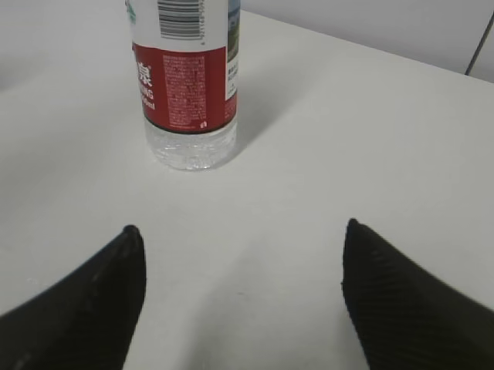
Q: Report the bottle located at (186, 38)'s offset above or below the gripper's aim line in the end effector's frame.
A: up 2.2 inches
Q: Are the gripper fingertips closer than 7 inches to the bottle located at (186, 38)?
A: yep
